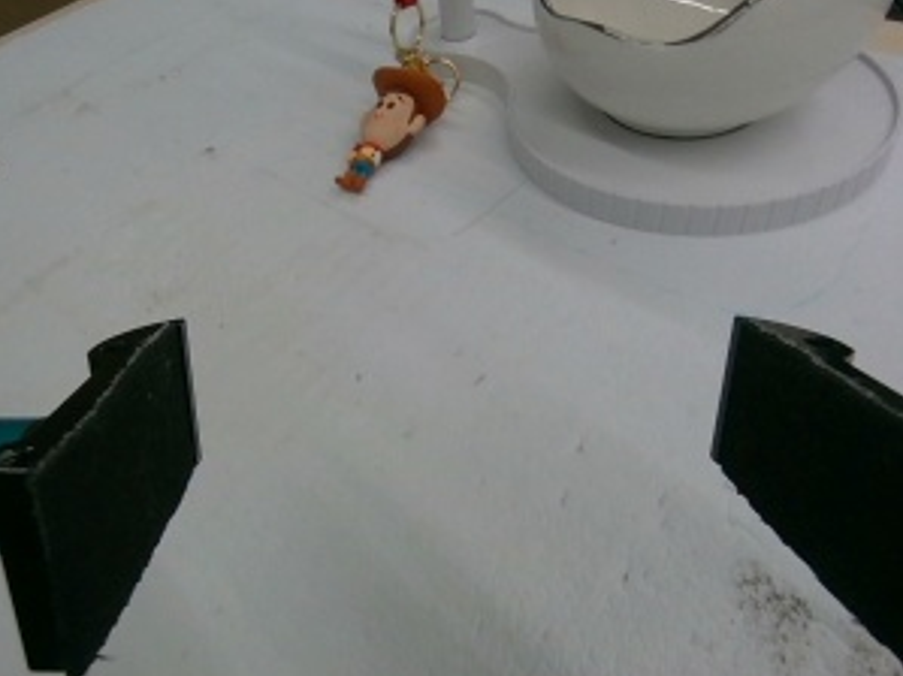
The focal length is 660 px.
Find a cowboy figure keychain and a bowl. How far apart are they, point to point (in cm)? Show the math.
Cowboy figure keychain: at (412, 107), depth ≈ 32.5 cm
Bowl: at (690, 49), depth ≈ 22.9 cm
Difference across the image ≈ 9.5 cm
Depth difference = 32.5 - 22.9 = 9.6 cm
Total distance = sqrt(difference across the image^2 + depth difference^2) = sqrt(9.5^2 + 9.6^2) = 13.5 cm
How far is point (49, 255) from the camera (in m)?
0.324
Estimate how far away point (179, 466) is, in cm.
9.4
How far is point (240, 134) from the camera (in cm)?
37.2
